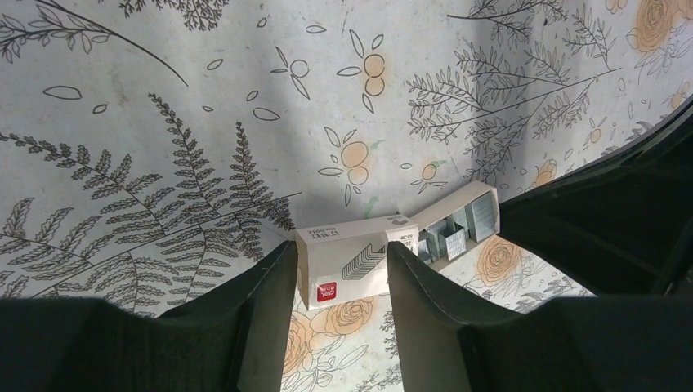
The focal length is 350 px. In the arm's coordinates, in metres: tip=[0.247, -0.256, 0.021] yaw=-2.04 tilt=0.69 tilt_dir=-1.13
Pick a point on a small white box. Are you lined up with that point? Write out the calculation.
Small white box: at (342, 248)
Going straight down, the gripper lands at: (342, 243)
Offset right in the image ≈ -0.003 m
Offset up in the image ≈ 0.001 m
Image right, in the arm's axes = (cos(yaw), sin(yaw)) = (cos(-2.04), sin(-2.04)) = (-0.452, -0.892)
Image up, in the arm's axes = (-sin(yaw), cos(yaw)) = (0.892, -0.452)
Move = offset right × image right + offset up × image up = -0.003 × (-0.452, -0.892) + 0.001 × (0.892, -0.452) = (0.002, 0.002) m
New position = tip + move = (0.247, -0.256) + (0.002, 0.002) = (0.249, -0.254) m
Distance to move = √(0.002² + 0.002²) = 0.003 m
Lined up (within 0.02 m)? 0.003 < 0.02, so yes
